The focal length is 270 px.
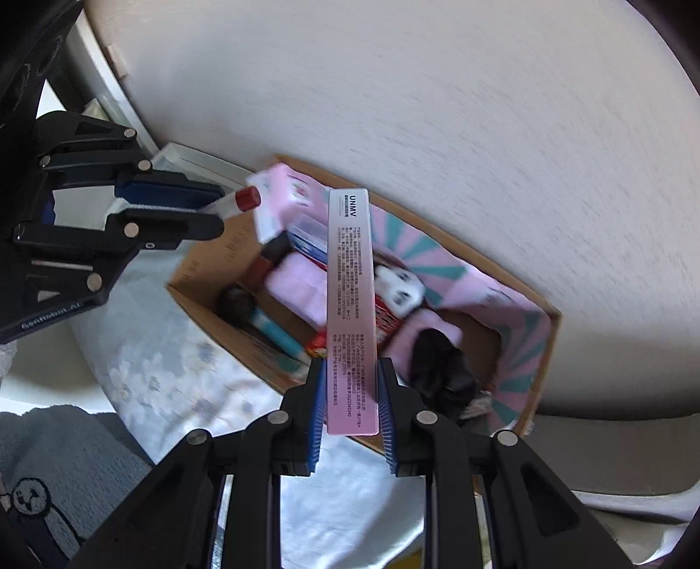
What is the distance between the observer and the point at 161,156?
14.53 inches

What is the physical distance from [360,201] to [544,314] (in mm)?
184

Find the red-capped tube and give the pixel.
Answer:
[240,201]

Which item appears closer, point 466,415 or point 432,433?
point 432,433

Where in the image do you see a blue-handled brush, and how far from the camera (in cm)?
(267, 328), 27.0 cm

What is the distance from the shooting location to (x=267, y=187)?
9.91 inches

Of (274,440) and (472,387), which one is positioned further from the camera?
(472,387)

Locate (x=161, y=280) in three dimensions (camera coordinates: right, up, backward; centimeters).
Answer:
(-26.5, 2.3, -31.6)

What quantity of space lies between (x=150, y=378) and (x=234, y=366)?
0.443 feet

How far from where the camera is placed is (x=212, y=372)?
27.2cm

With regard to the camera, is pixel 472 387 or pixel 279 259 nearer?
pixel 472 387

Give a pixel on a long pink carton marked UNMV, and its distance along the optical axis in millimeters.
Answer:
(352, 306), 128 millimeters

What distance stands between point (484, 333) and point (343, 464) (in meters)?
0.20

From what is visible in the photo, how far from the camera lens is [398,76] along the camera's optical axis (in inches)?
4.72

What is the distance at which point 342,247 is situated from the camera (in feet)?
0.45

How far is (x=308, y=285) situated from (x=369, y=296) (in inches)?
5.54

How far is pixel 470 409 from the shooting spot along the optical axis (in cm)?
20.5

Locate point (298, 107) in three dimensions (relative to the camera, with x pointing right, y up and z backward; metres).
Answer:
(-0.043, 0.165, -0.189)

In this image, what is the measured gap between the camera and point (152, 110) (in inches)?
12.35

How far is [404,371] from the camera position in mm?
236
